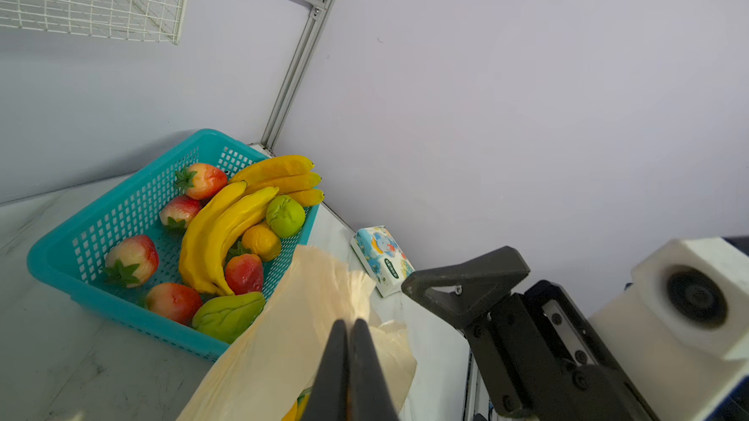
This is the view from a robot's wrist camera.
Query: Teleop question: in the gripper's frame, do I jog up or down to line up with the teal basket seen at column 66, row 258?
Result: down
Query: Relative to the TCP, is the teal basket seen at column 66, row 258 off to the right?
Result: no
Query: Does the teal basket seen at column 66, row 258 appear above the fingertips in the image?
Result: yes
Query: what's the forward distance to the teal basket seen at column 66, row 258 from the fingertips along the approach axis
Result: approximately 7.3 in
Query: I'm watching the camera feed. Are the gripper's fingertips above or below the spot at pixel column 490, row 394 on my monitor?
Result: above
